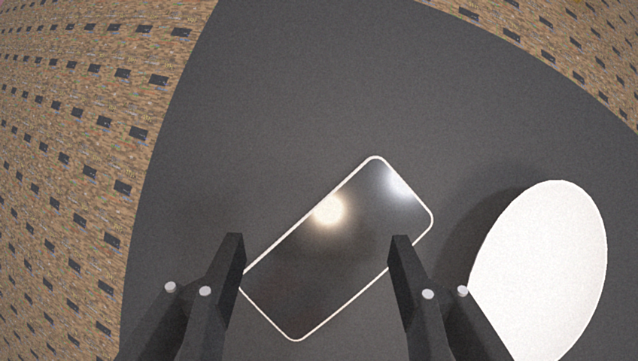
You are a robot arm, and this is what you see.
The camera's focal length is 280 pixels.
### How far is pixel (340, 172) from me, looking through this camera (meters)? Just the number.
0.223

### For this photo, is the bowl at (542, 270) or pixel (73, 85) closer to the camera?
bowl at (542, 270)

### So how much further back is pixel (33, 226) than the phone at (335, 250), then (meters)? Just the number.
0.939

